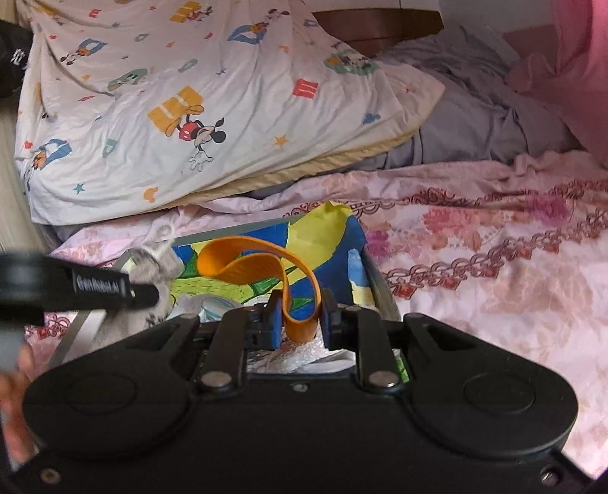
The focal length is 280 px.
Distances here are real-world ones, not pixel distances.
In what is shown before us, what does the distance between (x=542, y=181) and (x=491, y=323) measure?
1.203 ft

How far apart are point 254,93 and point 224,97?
2.11 inches

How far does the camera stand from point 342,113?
0.41 meters

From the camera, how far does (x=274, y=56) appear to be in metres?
0.50

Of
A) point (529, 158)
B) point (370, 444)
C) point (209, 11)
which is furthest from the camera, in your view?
point (209, 11)

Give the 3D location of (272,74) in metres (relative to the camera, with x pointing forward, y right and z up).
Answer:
(0.462, -0.065, 0.306)

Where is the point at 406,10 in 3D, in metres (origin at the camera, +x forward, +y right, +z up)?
(0.921, 0.450, 1.045)

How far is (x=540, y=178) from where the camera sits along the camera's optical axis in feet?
1.25

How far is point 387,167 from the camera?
16.51 inches

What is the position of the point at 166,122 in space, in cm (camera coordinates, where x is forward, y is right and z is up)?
(42.5, -24.8, 20.4)

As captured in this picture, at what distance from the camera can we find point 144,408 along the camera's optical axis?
0.145ft

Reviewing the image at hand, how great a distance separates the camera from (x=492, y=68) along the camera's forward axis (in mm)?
619

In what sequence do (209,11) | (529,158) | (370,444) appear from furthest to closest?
(209,11), (529,158), (370,444)

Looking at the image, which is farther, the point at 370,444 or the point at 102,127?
the point at 102,127

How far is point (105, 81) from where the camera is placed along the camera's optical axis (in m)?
0.58

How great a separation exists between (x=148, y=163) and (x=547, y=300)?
566 millimetres

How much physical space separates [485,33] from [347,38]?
56.3 cm

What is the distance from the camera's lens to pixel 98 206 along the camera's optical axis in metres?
0.40

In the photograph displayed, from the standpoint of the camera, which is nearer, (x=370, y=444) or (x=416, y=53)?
(x=370, y=444)

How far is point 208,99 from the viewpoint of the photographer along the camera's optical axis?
0.43 meters

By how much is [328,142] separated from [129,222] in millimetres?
355

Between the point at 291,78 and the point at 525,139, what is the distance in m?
0.47

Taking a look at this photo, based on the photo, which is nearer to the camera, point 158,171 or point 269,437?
point 269,437
